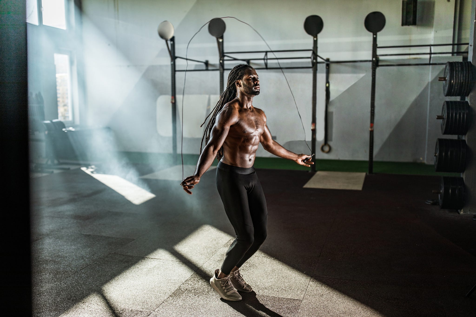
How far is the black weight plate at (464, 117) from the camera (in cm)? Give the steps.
Edge pixels: (464, 100), (465, 134)
Real span ≈ 38.5 cm
Span in the image = √((465 − 464)² + (134 − 100)²) = 34 px
Focal length ≈ 400 px
Depth = focal length × real span / span in the image = 400 × 38.5 / 34 = 452.9 cm
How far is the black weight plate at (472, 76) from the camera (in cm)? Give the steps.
Edge pixels: (469, 61), (469, 93)
Real span ≈ 35.9 cm
Span in the image = 93 − 61 = 32 px
Depth = focal length × real span / span in the image = 400 × 35.9 / 32 = 448.8 cm
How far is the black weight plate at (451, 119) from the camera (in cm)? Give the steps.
Edge pixels: (450, 100), (451, 134)
Real span ≈ 38.2 cm
Span in the image = √((451 − 450)² + (134 − 100)²) = 34 px
Depth = focal length × real span / span in the image = 400 × 38.2 / 34 = 449.4 cm
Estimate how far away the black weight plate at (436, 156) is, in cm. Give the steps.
Edge pixels: (436, 139), (437, 171)
Real span ≈ 38.6 cm
Span in the image = √((437 − 436)² + (171 − 139)²) = 32 px
Depth = focal length × real span / span in the image = 400 × 38.6 / 32 = 482.5 cm
